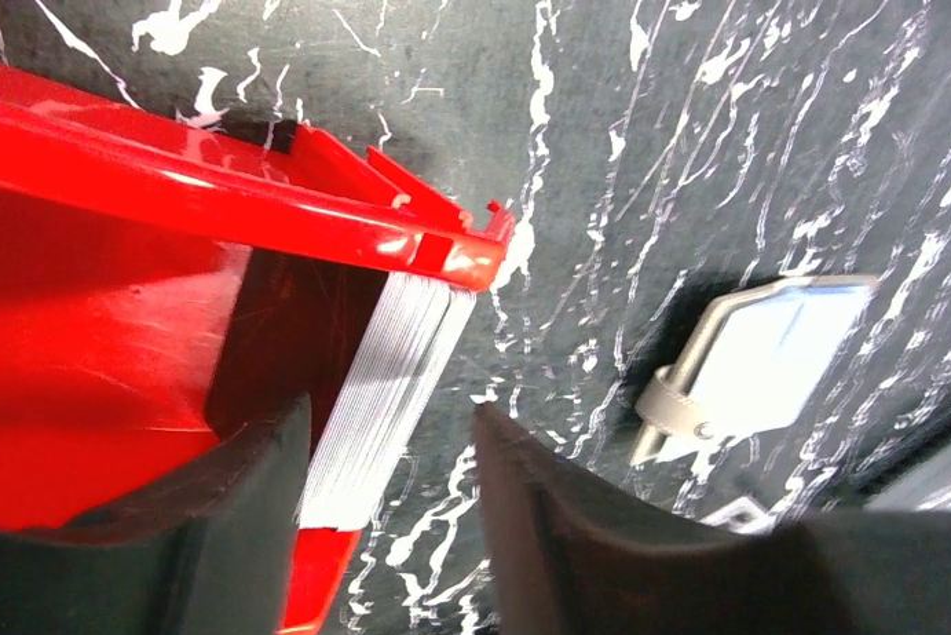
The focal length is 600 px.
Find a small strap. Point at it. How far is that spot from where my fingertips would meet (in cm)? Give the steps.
Where the fingertips would meet: pixel (387, 407), depth ≈ 14.9 cm
Small strap: pixel (668, 409), depth ≈ 28.0 cm
Forward = object depth - fingertip depth = 28.0 - 14.9 = 13.1 cm
Right of the fingertips ≈ 13.0 cm
Down from the fingertips ≈ 1.7 cm
Straight-line distance = √(forward² + right² + down²) = √(13.1² + 13.0² + 1.7²) = 18.5 cm
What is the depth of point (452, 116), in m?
0.183
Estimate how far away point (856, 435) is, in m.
0.489
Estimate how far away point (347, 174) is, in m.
0.133
